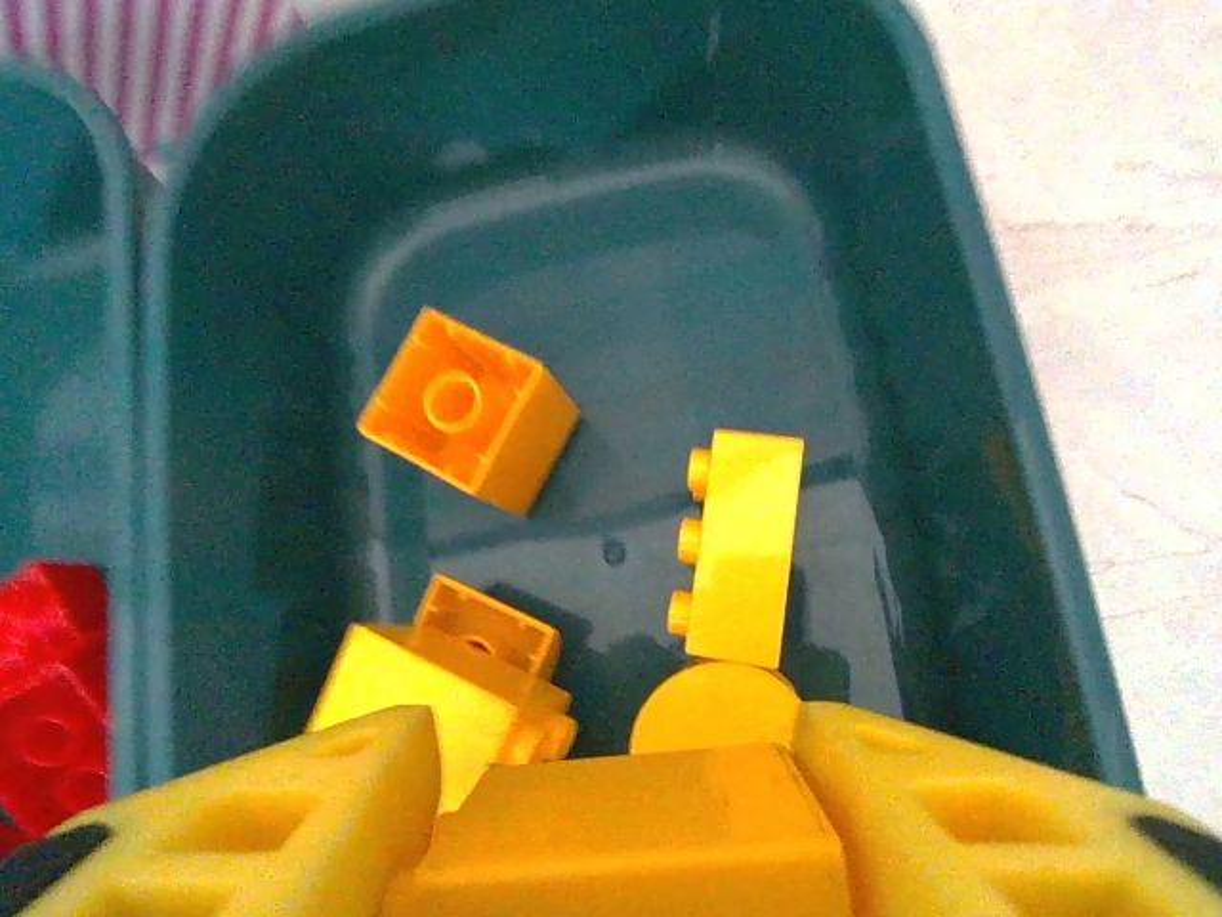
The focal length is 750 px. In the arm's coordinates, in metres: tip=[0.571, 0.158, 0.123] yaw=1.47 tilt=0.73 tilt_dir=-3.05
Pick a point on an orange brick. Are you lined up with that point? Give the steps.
Orange brick: at (631, 851)
Where the gripper would land if lowered straight down: (616, 742)
Error right in the picture ≈ 0.005 m
Error up in the picture ≈ -0.008 m
Picture right, in the arm's axes = (cos(yaw), sin(yaw)) = (cos(1.47), sin(1.47)) = (0.101, 0.995)
Picture up, in the arm's axes = (-sin(yaw), cos(yaw)) = (-0.995, 0.101)
Move = error right × picture right + error up × picture up = 0.005 × (0.101, 0.995) + (-0.008) × (-0.995, 0.101) = (0.008, 0.004) m
Goal = tip + move = (0.571, 0.158) + (0.008, 0.004) = (0.579, 0.162) m
Length of the move = √(0.008² + 0.004²) = 0.009 m
Lined up (within 0.02 m)? 0.009 < 0.02, so yes
